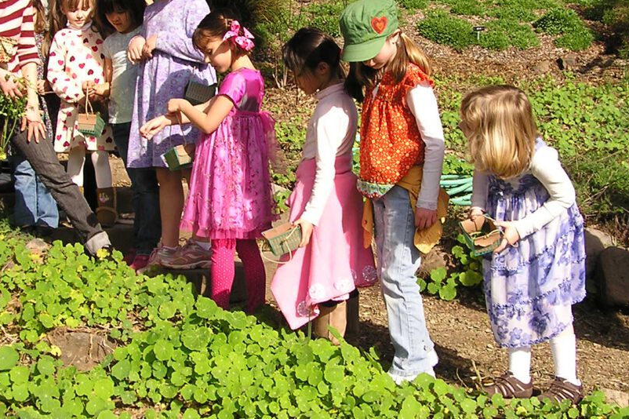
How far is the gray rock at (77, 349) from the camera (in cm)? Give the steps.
Endpoints: (51, 344), (114, 345)
Actual size: about 27.5 cm
Size in pixels = sqrt((114 - 51)^2 + (345 - 344)^2) = 63 px
Focal length: about 850 px
Distance = focal length * actual size / size in pixels = 850 * 27.5 / 63 = 371.0 cm
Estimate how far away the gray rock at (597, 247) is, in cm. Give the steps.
Endpoints: (587, 227), (589, 276)
Actual size: about 28.5 cm
Size in pixels = sqrt((589 - 587)^2 + (276 - 227)^2) = 49 px
Distance = focal length * actual size / size in pixels = 850 * 28.5 / 49 = 494.4 cm
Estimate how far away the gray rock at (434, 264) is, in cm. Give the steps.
Endpoints: (418, 270), (451, 256)
Actual size: about 20.0 cm
Size in pixels = sqrt((451 - 418)^2 + (270 - 256)^2) = 36 px
Distance = focal length * actual size / size in pixels = 850 * 20.0 / 36 = 472.2 cm
